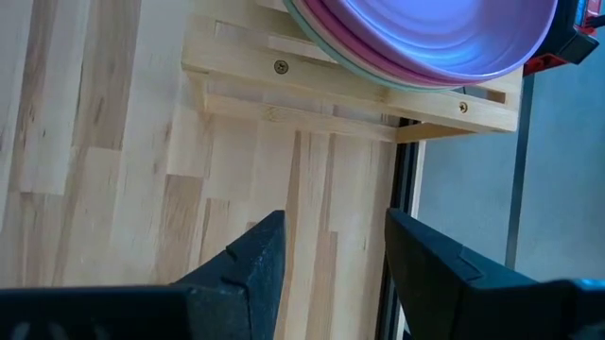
<question>Pixel column 250, row 130 is it farther from camera than pixel column 485, row 261? Answer yes or no.</question>
<answer>yes</answer>
<question>Distance of pixel column 125, row 147 from the lens, in centimeters? Roughly is fine.</question>
<answer>approx. 31 cm</answer>
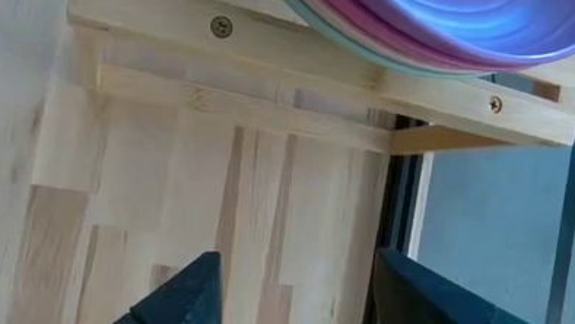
<question>Pixel column 174, row 229 is it farther from camera than pixel column 355, row 148? Answer yes or no.</question>
<answer>no</answer>
<question>Distance of pixel column 259, row 279 from the lens, in centimeters? Roughly is fine.</question>
<answer>approx. 37 cm</answer>
